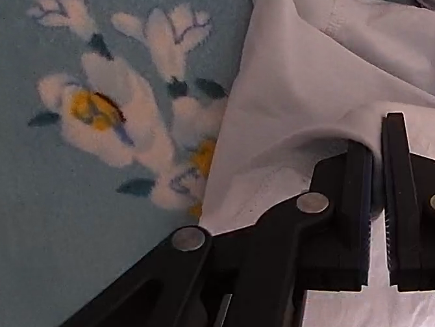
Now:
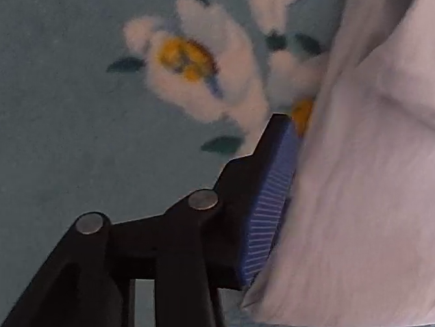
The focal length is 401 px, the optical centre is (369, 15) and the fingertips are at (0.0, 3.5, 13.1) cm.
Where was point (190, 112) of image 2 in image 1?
[103, 159]
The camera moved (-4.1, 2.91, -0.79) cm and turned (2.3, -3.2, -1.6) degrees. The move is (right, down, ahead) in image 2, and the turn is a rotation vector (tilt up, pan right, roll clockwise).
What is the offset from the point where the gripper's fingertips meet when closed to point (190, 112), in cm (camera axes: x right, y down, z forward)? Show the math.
In image 1: (103, 159)
Lens distortion: too large to triangulate
Estimated depth ~ 16.8 cm
Right of the camera ~ -8.3 cm
Down from the camera ~ 4.5 cm
Offset = (right, down, depth) - fingertips = (-8.3, 4.5, 16.8) - (0.0, 3.5, 13.1) = (-8.3, 1.0, 3.7) cm
Would closing now pinch that exact spot? no
